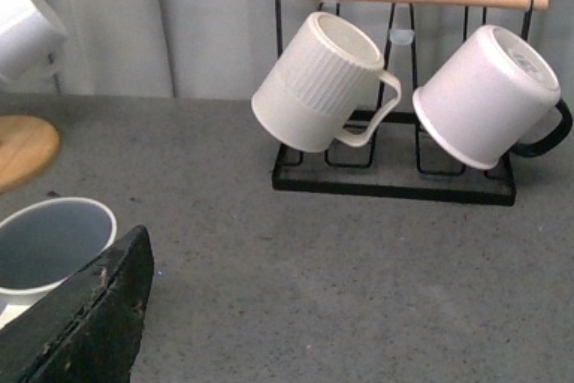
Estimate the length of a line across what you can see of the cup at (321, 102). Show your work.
Actual size ≈ 11.3 cm
Opposite edges: (291, 145), (367, 38)
Apparent size = √((367 - 291)² + (145 - 38)²) = 131 px
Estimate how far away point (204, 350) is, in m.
0.407
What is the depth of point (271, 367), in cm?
39.6
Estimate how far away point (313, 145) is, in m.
0.510
